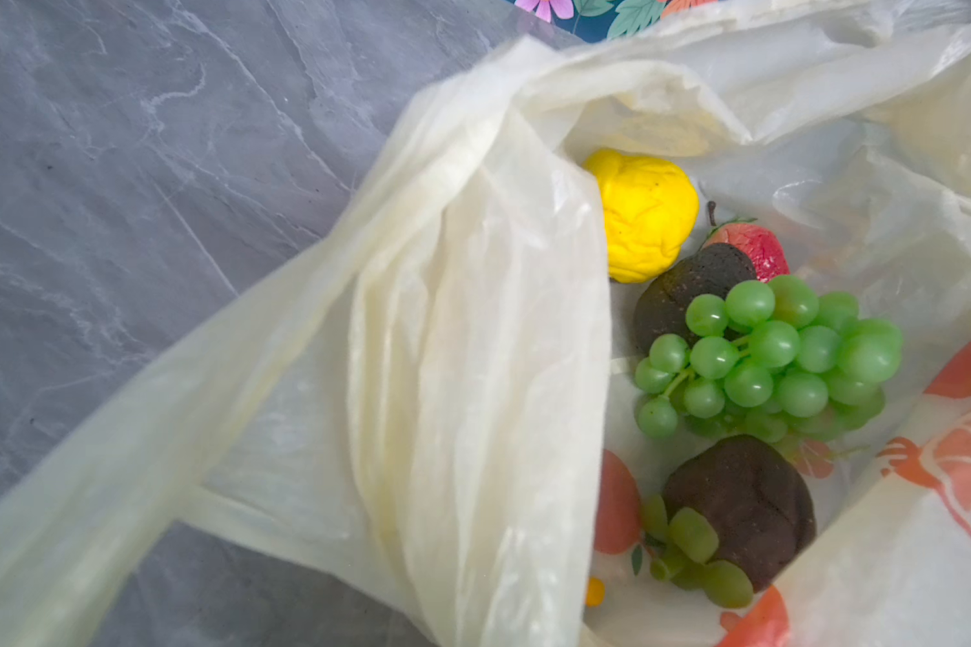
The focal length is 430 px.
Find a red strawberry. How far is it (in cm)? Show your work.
Position in the image: (756, 250)
Edge pixels: (721, 228), (789, 270)
Size in pixels = sqrt((789 - 721)**2 + (270 - 228)**2) = 80 px
Actual size ~ 3.9 cm
Distance = focal length * actual size / size in pixels = 430 * 3.9 / 80 = 21.0 cm
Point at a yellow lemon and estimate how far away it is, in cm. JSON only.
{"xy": [644, 214], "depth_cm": 19.2}
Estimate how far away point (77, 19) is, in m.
0.206
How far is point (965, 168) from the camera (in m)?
0.167
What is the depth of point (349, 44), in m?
0.274
